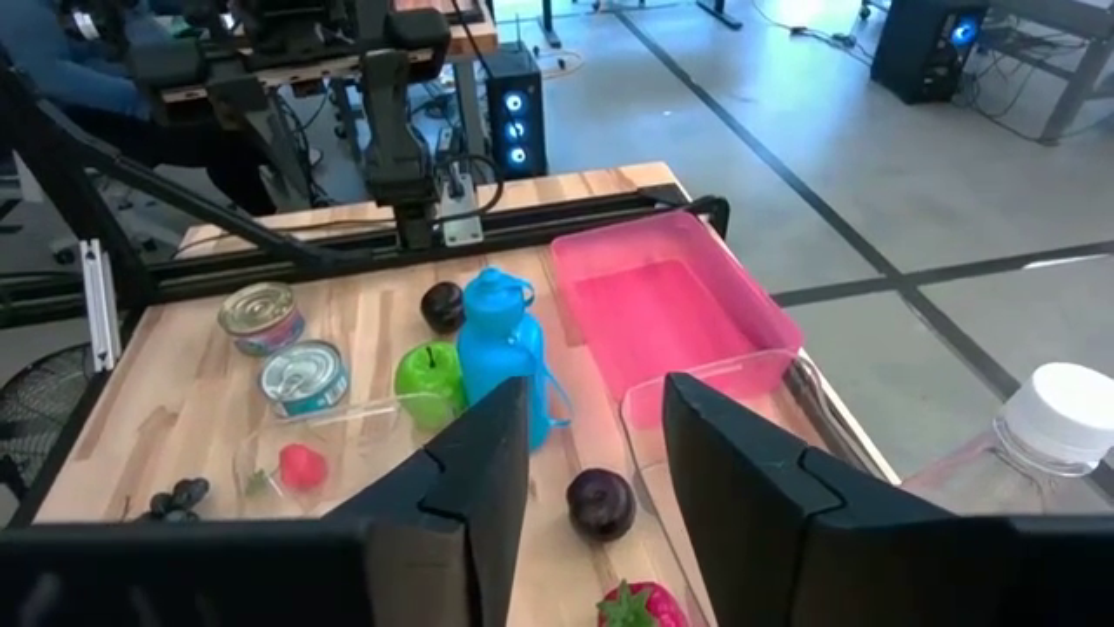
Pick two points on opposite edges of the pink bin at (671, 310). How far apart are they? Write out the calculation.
Actual span: about 20.0 cm
Opposite edges: (581, 333), (762, 292)
Apparent span = sqrt((762 - 581)^2 + (333 - 292)^2) = 186 px
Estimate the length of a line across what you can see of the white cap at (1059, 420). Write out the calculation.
Actual span: about 3.4 cm
Opposite edges: (1048, 454), (1078, 367)
Apparent span = sqrt((1078 - 1048)^2 + (454 - 367)^2) = 92 px
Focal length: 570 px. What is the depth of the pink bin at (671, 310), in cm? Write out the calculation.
Distance = focal length * actual span / apparent span = 570 * 20.0 / 186 = 61.3 cm
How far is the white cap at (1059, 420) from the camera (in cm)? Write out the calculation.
Distance = focal length * actual span / apparent span = 570 * 3.4 / 92 = 21.1 cm
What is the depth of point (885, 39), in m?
3.36
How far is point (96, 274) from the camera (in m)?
0.66
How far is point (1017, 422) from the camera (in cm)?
20.7
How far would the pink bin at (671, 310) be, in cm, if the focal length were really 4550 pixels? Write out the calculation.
Distance = focal length * actual span / apparent span = 4550 * 20.0 / 186 = 489.2 cm
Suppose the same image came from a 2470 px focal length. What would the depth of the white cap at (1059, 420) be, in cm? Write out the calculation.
Distance = focal length * actual span / apparent span = 2470 * 3.4 / 92 = 91.3 cm
